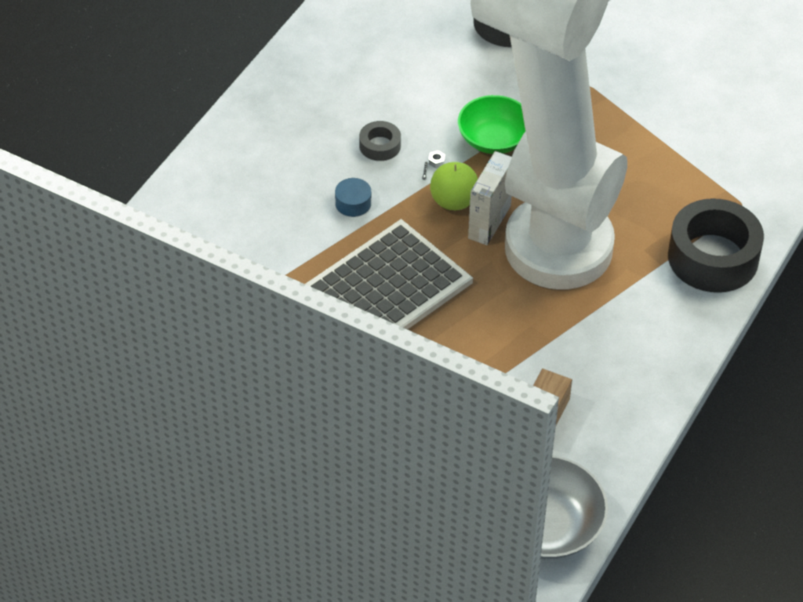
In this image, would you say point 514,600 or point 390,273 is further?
point 390,273

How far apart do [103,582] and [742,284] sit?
851 millimetres

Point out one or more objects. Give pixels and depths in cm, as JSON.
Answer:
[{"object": "cylinder", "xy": [353, 197], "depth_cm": 269.9}]

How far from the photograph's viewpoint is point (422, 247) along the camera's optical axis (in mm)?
2655

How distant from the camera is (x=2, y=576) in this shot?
8.686ft

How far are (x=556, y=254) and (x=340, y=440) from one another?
2.223 ft

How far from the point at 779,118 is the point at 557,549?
75.4cm

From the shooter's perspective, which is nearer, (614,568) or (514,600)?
(514,600)

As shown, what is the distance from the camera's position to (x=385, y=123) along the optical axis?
2.79m

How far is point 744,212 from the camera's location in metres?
2.66

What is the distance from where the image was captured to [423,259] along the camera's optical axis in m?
2.65

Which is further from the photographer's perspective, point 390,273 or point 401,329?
point 390,273

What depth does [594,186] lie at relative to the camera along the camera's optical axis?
8.223ft

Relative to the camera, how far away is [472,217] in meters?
2.65

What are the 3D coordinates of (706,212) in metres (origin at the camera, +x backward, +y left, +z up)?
(-2.663, -0.378, 0.109)

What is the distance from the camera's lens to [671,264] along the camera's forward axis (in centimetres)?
265.6

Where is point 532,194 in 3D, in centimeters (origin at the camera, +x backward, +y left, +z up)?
(-255.0, -15.5, 12.6)

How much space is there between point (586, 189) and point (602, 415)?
0.869ft
